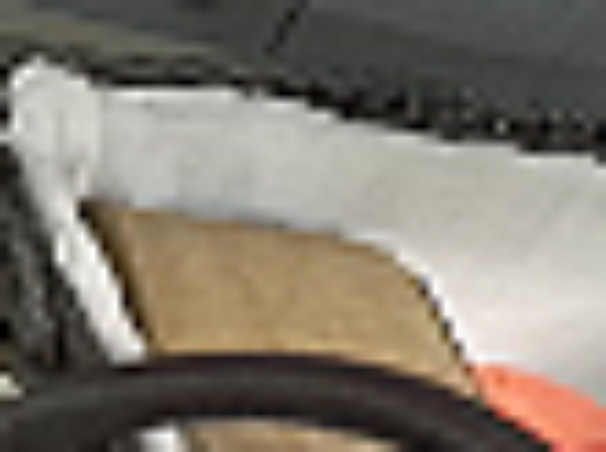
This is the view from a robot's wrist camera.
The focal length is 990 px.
The straight-line distance between the surface at <545, 314> and the surface at <501, 93> is 4.6 in.
From the camera's viewpoint, the closer of the surface at <545, 281> and the surface at <203, 159> is the surface at <203, 159>.
From the viewpoint of this photo, the surface at <545, 314> is 14.3 in away.
A straight line from the surface at <545, 281> to the surface at <82, 5> would be 7.4 in long.
Comparing the surface at <82, 5> with the surface at <148, 115>, the nearer to the camera is the surface at <148, 115>.
The surface at <413, 38> lies at a distance from the surface at <203, 159> of about 7.1 in.
The camera sees the surface at <501, 93> at a depth of 17.2 in.
